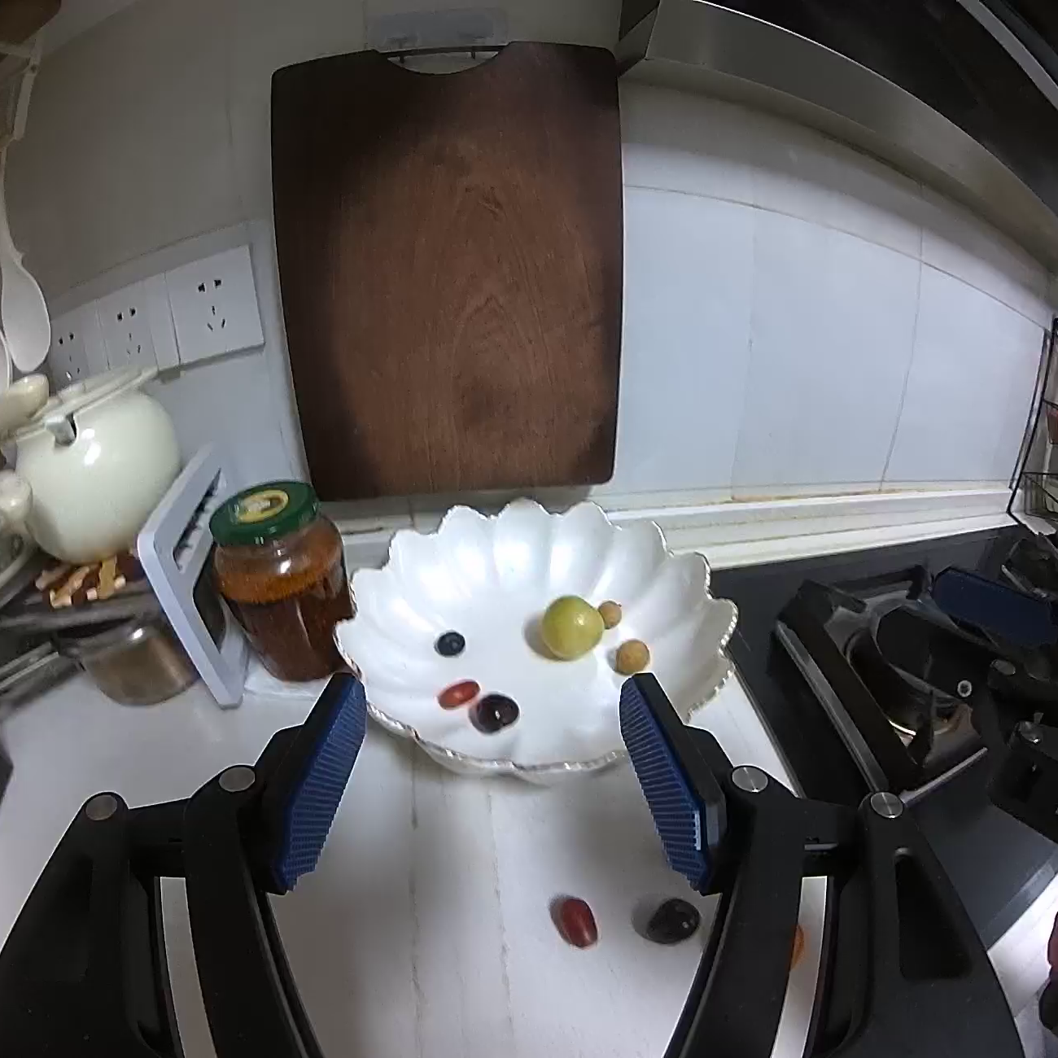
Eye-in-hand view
Suppose the image is mirrored top-to-bottom; is the yellow-green ball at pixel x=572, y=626 then positioned higher in it than the red fruit at pixel x=572, y=916?
=> no
Suppose the image is rotated 180 degrees. Which of the yellow-green ball or the red fruit at pixel x=572, y=916 would end up nearer the top edge?
=> the red fruit
Of the red fruit at pixel x=572, y=916 and the yellow-green ball, is the yellow-green ball the one that isn't nearer the camera?
=> yes
